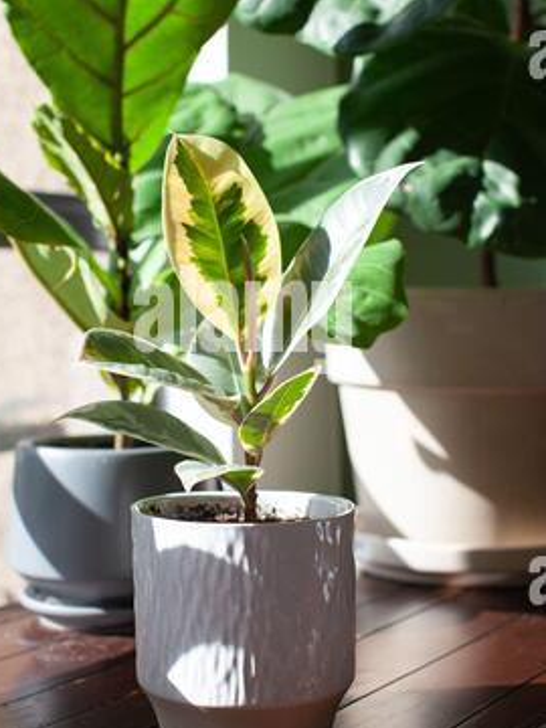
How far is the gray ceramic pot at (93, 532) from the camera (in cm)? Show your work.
Endpoints: (98, 434), (98, 629)
Actual span: about 16.7 cm
Span in the image = 629 - 434 = 195 px
Focal length: about 1320 px
Distance = focal length * actual span / span in the image = 1320 * 16.7 / 195 = 113.0 cm
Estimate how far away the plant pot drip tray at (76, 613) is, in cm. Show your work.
Endpoints: (18, 603), (133, 622)
Actual span: about 10.1 cm
Span in the image = sqrt((133 - 18)^2 + (622 - 603)^2) = 117 px
Distance = focal length * actual span / span in the image = 1320 * 10.1 / 117 = 113.9 cm
